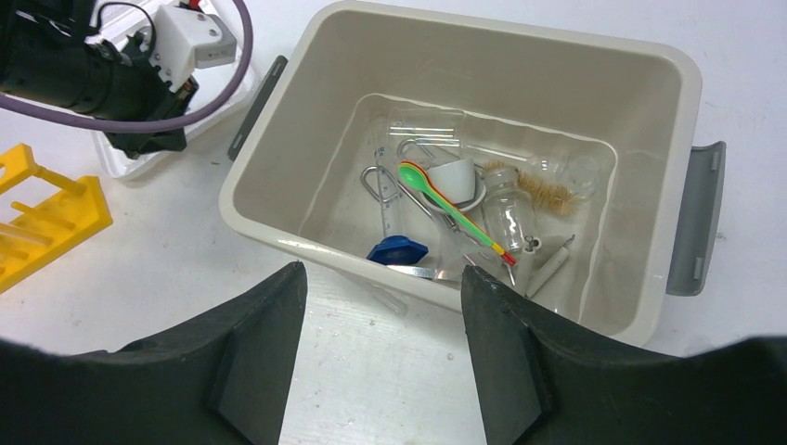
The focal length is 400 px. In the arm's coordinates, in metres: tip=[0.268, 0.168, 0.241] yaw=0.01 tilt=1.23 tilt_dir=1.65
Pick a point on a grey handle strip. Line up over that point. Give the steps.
Grey handle strip: pixel (701, 206)
Spot straight below the gripper: (436, 330)
Gap right in the image ≈ 0.178 m
Gap up in the image ≈ 0.059 m
Image right, in the arm's axes = (cos(yaw), sin(yaw)) = (cos(0.01), sin(0.01)) = (1.000, 0.010)
Image up, in the arm's axes = (-sin(yaw), cos(yaw)) = (-0.010, 1.000)
Move = gap right × image right + gap up × image up = 0.178 × (1.000, 0.010) + 0.059 × (-0.010, 1.000) = (0.177, 0.061) m
New position = tip + move = (0.268, 0.168) + (0.177, 0.061) = (0.445, 0.229) m
Length of the move = √(0.177² + 0.061²) = 0.187 m
Lined up to begin with (within 0.02 m)? 0.187 ≥ 0.02, so no
